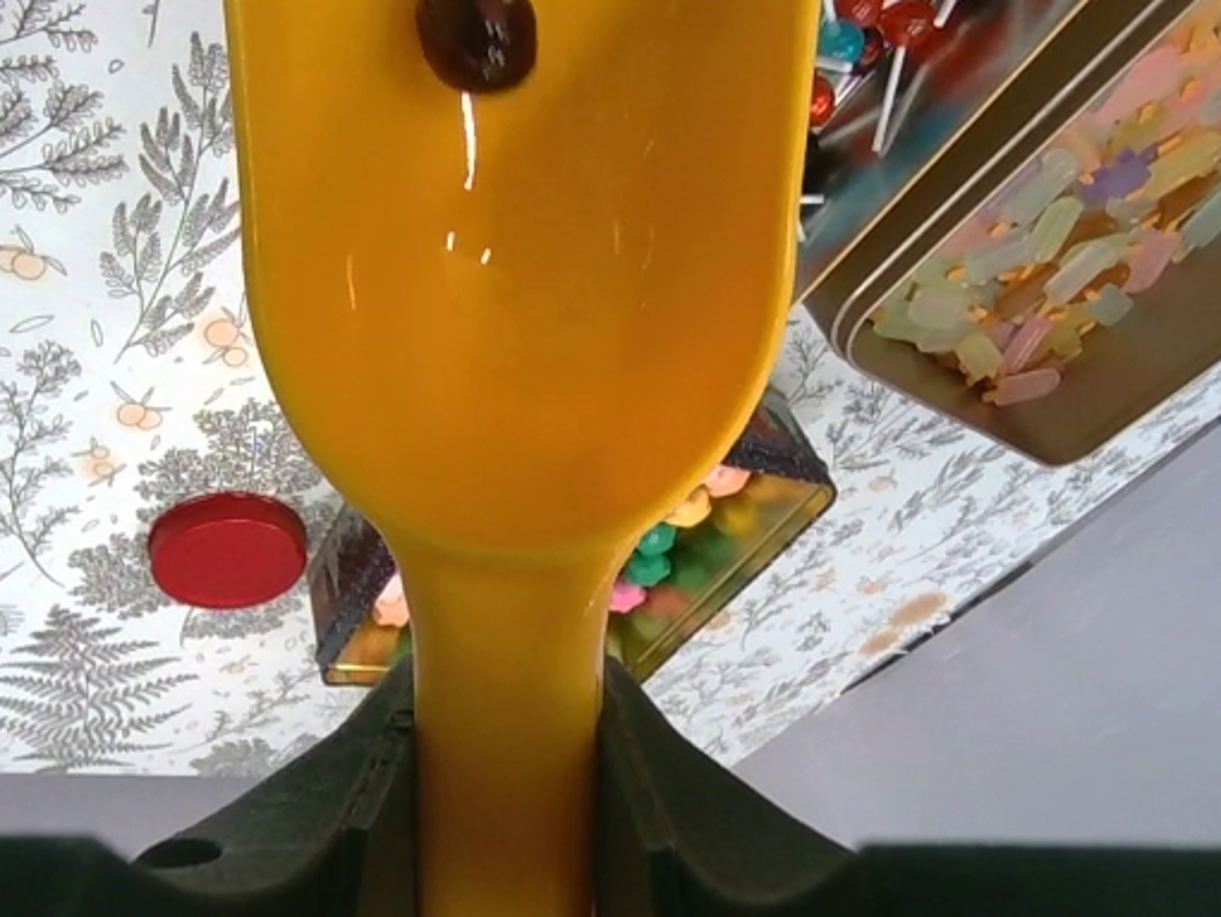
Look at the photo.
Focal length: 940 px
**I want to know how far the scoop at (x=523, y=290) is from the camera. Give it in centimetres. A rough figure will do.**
10

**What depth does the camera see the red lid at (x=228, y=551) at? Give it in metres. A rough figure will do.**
0.38

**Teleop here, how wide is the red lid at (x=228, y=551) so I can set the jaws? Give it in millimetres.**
61

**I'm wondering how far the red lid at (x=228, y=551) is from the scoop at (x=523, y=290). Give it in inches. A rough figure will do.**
12

